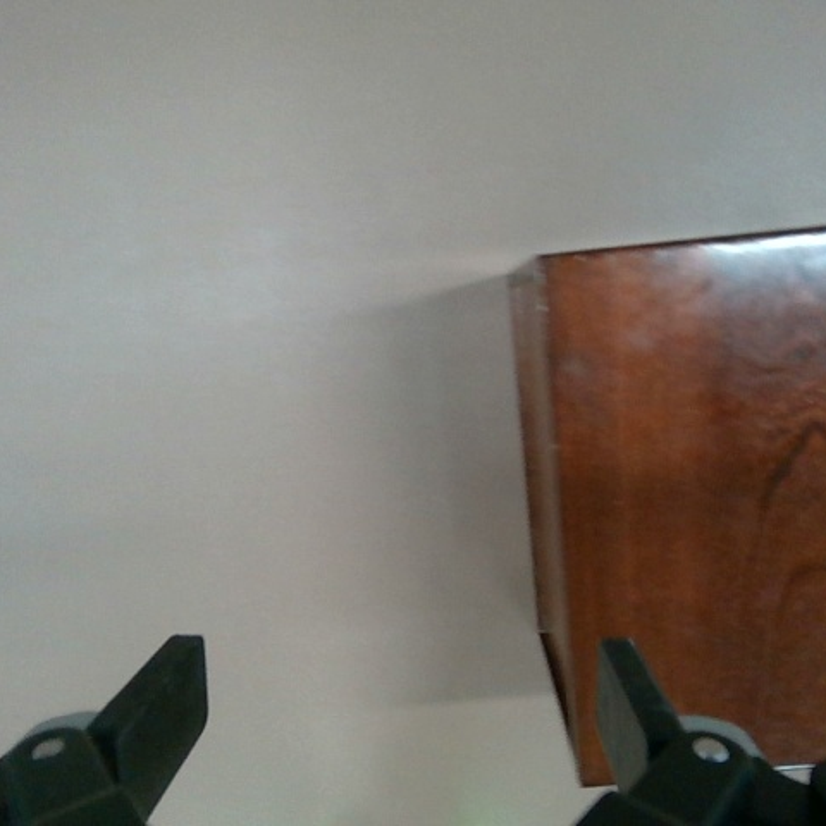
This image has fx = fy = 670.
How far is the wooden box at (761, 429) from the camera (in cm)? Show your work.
Physical size ≈ 33.8 cm
Edges: (744, 238), (793, 762)
Size in pixels = √((793 − 744)² + (762 − 238)²) = 526 px
Depth = focal length × physical size ÷ size in pixels = 670 × 33.8 ÷ 526 = 43.1 cm
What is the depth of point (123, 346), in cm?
61.0
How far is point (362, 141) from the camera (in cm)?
57.9
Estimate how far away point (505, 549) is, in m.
0.634
